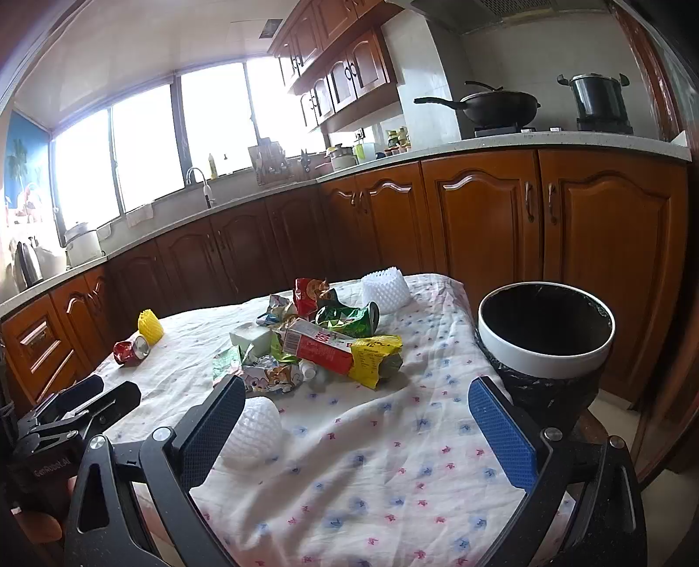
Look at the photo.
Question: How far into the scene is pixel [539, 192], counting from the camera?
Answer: ~56 centimetres.

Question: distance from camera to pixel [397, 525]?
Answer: ~13 centimetres.

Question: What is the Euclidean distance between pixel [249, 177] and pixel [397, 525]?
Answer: ~211 centimetres.

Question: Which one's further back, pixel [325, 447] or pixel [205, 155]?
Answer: Pixel [205, 155].

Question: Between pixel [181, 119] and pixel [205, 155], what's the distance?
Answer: ~45 centimetres.

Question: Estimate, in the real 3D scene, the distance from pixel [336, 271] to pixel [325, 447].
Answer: ~163 centimetres.

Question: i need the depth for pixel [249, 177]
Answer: ~182 centimetres.

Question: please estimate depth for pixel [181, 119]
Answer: ~160 centimetres.

